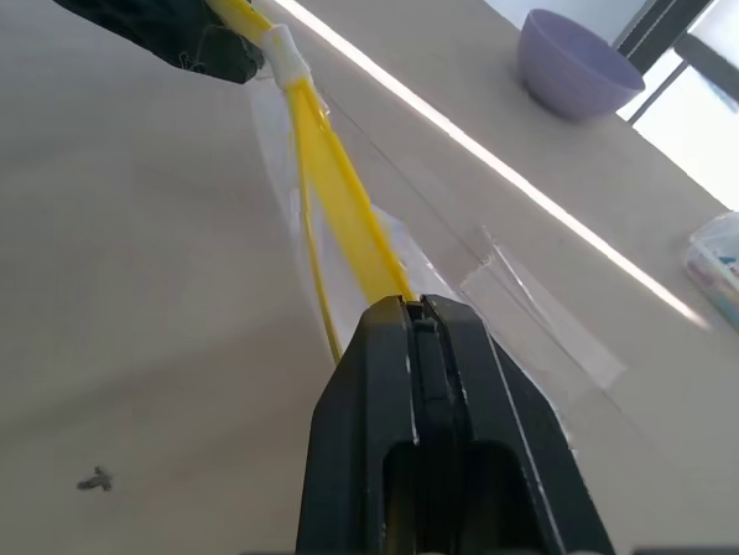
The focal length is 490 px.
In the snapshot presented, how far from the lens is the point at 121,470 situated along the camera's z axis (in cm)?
14.1

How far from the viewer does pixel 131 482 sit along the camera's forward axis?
0.461 feet

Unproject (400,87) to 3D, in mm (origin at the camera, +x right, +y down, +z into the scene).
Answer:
(24, -149, 378)

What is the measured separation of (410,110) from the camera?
1.183 ft

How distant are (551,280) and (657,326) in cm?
8.9

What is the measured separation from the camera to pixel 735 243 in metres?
0.40

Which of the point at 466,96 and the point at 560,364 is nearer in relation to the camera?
the point at 560,364

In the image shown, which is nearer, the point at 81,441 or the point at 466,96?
the point at 81,441

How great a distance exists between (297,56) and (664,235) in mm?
403

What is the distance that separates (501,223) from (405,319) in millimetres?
254

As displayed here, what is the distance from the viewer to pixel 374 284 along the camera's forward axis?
105 mm

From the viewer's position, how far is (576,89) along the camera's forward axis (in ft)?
1.45

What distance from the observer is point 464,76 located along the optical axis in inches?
17.60

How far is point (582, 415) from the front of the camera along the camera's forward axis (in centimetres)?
23.9

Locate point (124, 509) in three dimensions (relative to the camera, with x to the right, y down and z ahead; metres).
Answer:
(-0.069, 0.066, 0.136)

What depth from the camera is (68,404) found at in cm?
14.6

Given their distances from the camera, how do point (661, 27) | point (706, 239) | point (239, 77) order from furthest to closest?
point (661, 27)
point (706, 239)
point (239, 77)

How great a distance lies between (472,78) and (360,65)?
0.427 ft

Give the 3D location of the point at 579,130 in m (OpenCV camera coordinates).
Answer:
(0.209, -0.146, 0.480)

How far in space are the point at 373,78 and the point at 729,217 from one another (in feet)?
1.00

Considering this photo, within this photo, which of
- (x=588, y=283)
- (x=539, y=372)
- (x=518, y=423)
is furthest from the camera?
(x=588, y=283)

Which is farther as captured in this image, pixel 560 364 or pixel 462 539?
pixel 560 364

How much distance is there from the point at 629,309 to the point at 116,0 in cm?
32.4
